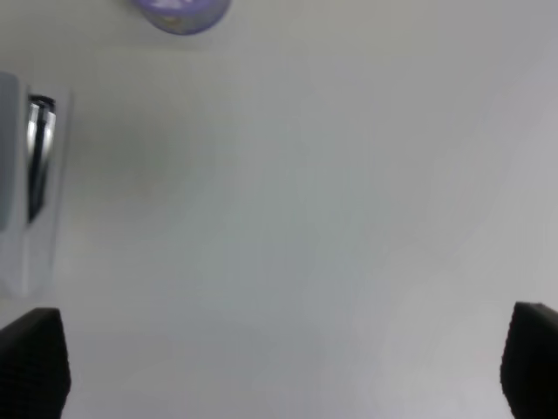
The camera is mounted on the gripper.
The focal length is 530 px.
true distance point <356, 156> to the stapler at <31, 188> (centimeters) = 20.2
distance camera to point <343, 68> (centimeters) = 36.5
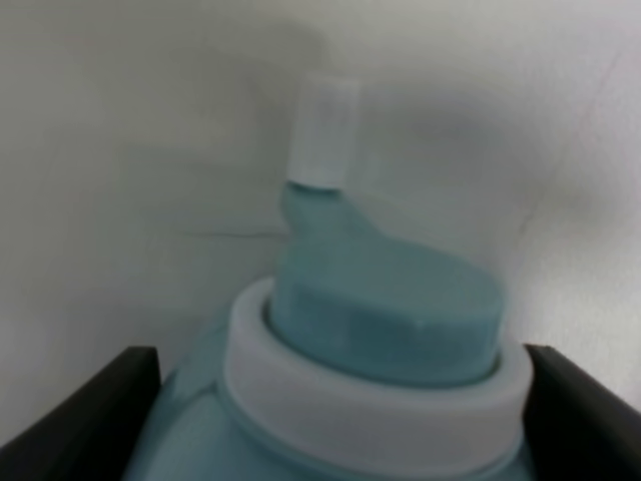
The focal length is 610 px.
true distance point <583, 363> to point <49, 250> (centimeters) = 12.0
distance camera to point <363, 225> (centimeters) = 12.7
